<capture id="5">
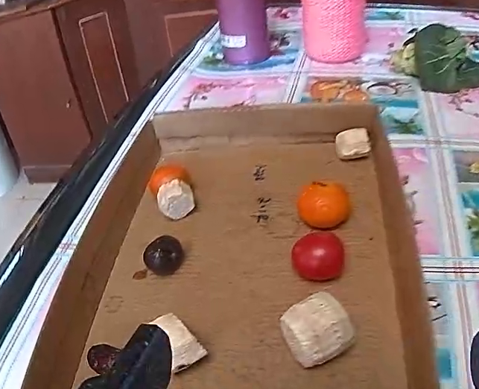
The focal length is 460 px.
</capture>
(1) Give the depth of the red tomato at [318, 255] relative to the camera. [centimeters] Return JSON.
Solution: {"answer_cm": 26.5}
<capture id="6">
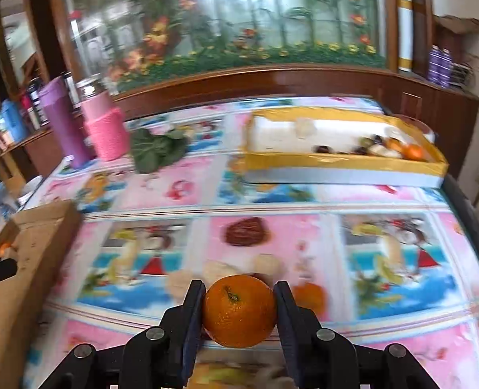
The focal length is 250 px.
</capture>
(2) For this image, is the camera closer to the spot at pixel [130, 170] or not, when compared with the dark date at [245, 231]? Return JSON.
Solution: {"answer": false}
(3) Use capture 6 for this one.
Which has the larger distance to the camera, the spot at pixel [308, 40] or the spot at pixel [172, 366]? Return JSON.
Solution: {"answer": "spot at pixel [308, 40]"}
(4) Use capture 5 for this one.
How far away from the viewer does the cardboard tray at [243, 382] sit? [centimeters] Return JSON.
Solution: {"answer_cm": 23.2}
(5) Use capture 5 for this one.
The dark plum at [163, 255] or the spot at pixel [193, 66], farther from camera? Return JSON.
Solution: {"answer": "spot at pixel [193, 66]"}
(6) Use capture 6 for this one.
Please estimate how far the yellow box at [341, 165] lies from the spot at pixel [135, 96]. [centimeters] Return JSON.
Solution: {"answer_cm": 128.0}
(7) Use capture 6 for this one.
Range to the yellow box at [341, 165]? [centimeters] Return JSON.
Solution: {"answer_cm": 28.3}
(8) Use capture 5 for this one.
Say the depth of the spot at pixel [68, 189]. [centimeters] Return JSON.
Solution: {"answer_cm": 40.7}
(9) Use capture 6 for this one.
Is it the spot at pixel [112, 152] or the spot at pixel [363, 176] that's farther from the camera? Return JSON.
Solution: {"answer": "spot at pixel [112, 152]"}
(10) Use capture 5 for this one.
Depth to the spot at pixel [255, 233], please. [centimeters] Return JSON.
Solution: {"answer_cm": 32.1}
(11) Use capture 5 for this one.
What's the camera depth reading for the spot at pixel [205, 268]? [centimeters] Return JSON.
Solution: {"answer_cm": 30.3}
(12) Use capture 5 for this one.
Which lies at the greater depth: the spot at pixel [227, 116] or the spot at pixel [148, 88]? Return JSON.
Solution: {"answer": "spot at pixel [148, 88]"}
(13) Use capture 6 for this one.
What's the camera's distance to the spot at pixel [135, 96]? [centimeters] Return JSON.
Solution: {"answer_cm": 121.6}
